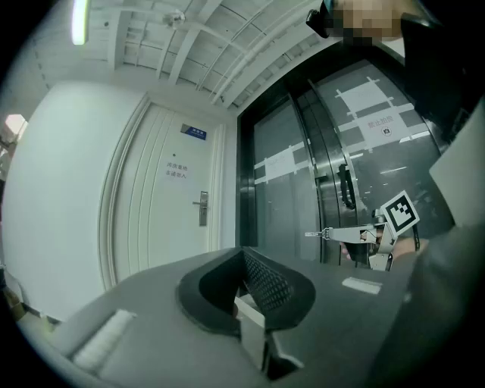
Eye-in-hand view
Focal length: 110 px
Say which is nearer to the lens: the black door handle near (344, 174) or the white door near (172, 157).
the black door handle

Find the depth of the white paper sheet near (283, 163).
100.2cm

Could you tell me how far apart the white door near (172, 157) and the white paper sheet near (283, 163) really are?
104.6cm

